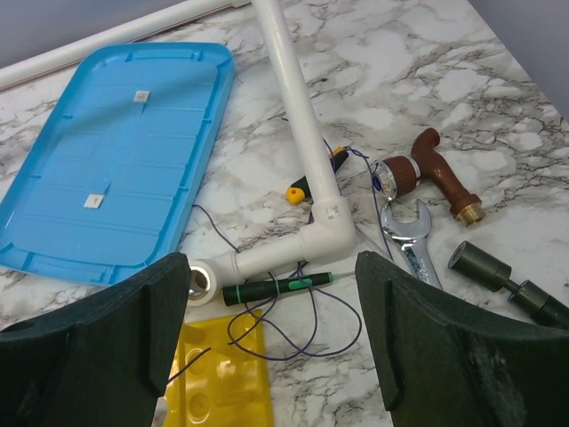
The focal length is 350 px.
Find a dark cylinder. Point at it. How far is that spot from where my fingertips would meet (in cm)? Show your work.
Where the fingertips would meet: at (272, 261), depth ≈ 14.9 cm
Dark cylinder: at (471, 261), depth ≈ 28.3 cm
Forward = object depth - fingertip depth = 28.3 - 14.9 = 13.4 cm
Right of the fingertips ≈ 15.7 cm
Down from the fingertips ≈ 1.8 cm
Straight-line distance = √(forward² + right² + down²) = √(13.4² + 15.7² + 1.8²) = 20.7 cm
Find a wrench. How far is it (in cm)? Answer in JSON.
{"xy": [410, 235], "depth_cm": 32.0}
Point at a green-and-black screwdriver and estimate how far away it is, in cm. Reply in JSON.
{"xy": [255, 291], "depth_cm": 30.8}
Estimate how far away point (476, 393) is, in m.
0.060
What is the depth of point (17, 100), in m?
0.517
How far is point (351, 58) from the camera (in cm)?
43.5
